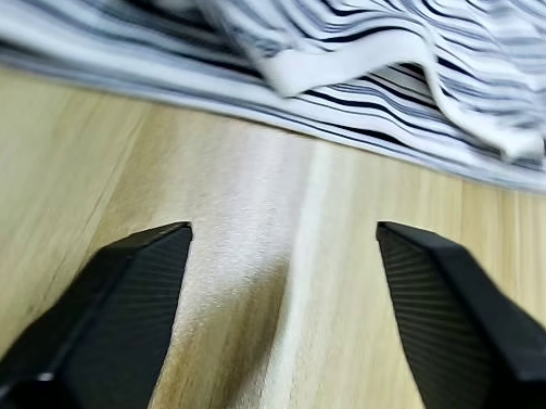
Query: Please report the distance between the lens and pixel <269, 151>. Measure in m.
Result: 0.141 meters
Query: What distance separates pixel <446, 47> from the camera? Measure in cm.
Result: 19.2 centimeters
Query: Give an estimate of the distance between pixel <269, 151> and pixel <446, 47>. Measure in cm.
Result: 13.6 centimeters
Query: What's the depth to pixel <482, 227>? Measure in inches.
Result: 7.0 inches
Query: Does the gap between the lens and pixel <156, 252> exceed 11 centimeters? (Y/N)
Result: N
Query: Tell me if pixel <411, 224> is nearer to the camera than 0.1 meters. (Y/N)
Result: N
